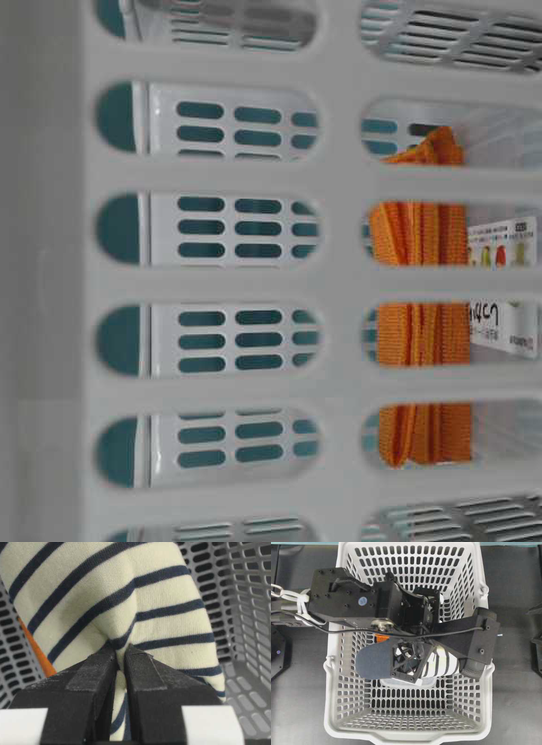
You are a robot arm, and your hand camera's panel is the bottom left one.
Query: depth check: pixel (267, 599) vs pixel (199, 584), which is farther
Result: Pixel (199, 584)
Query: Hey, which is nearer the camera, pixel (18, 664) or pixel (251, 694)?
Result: Pixel (251, 694)
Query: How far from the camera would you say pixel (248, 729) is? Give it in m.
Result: Approx. 0.361 m
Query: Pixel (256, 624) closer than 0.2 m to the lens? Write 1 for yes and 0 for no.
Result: 0
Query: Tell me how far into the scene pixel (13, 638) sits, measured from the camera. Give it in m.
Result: Approx. 0.469 m
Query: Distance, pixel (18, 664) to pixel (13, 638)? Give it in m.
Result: Approx. 0.044 m
